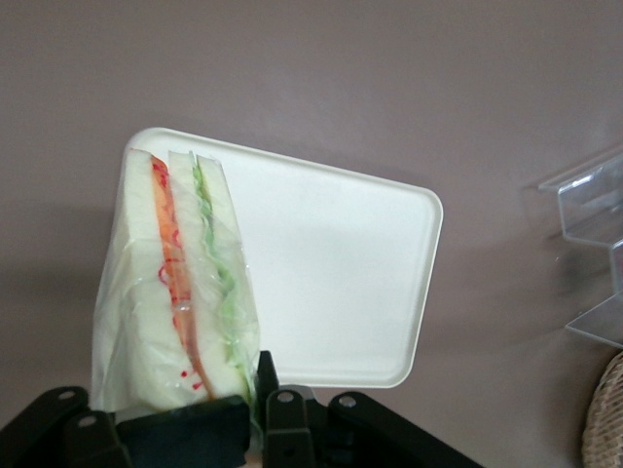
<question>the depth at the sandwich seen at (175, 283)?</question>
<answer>13.8 centimeters</answer>
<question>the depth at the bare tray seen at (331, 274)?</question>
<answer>45.2 centimeters</answer>
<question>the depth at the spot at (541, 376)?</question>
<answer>57.7 centimeters</answer>
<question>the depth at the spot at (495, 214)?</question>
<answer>52.0 centimeters</answer>
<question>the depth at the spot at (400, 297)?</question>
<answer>48.5 centimeters</answer>
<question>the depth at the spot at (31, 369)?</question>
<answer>37.0 centimeters</answer>
